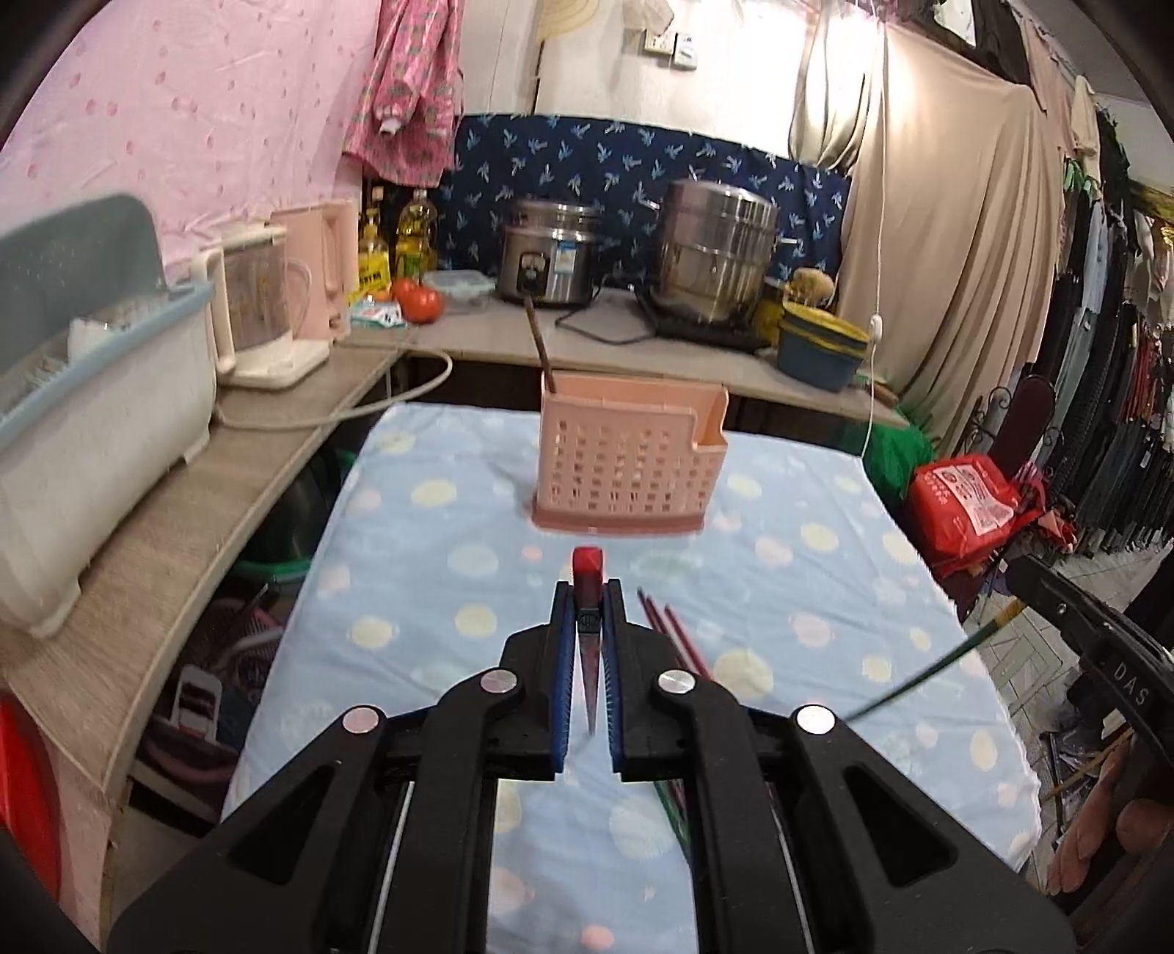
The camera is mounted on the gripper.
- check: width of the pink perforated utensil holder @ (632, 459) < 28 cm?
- yes
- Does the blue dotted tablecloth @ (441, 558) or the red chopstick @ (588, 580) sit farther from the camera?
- the blue dotted tablecloth
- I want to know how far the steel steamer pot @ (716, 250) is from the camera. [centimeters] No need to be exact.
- 85 cm
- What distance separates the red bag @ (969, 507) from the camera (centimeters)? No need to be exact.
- 85 cm
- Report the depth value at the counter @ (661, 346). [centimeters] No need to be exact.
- 93 cm
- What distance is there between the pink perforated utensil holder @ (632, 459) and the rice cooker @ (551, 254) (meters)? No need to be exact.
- 0.72 m
